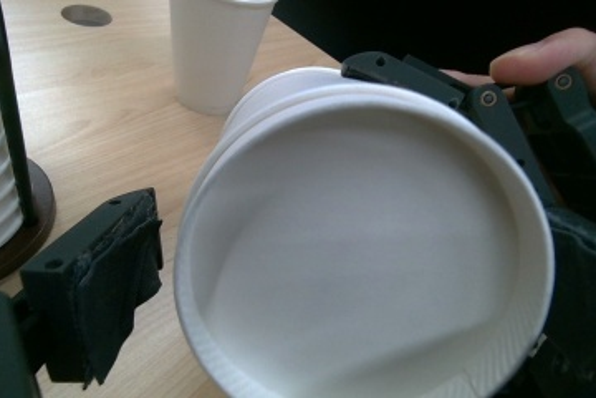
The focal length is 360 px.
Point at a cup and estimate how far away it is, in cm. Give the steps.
Pixel: (363, 279)
Edge pixels: (179, 232), (548, 232)
Size in pixels = 548 - 179 = 369 px
True size ≈ 7.0 cm
Depth = focal length · true size / size in pixels = 360 · 7.0 / 369 = 6.8 cm
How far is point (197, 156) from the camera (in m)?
0.293
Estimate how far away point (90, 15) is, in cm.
39.1
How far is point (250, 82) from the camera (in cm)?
39.2
